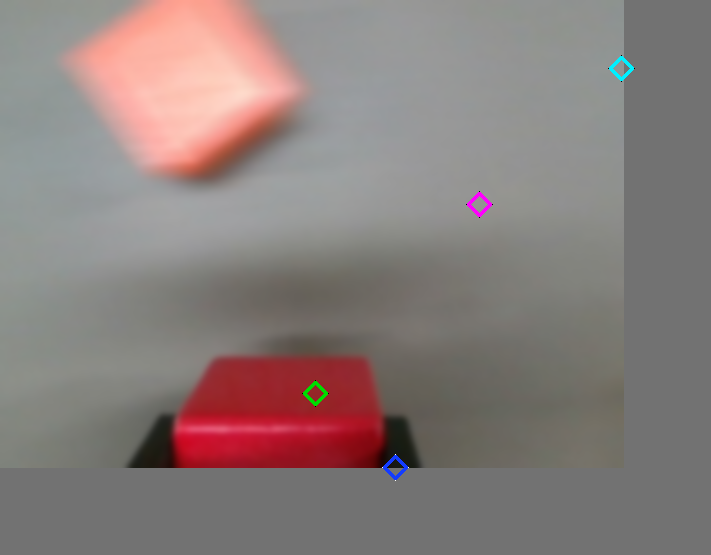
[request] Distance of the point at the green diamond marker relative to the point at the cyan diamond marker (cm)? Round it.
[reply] 20 cm
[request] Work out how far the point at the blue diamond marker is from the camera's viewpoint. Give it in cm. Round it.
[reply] 13 cm
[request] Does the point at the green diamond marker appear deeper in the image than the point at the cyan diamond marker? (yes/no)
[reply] No
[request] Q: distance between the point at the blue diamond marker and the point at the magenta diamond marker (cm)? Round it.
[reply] 15 cm
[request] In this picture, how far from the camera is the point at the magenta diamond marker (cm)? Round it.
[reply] 25 cm
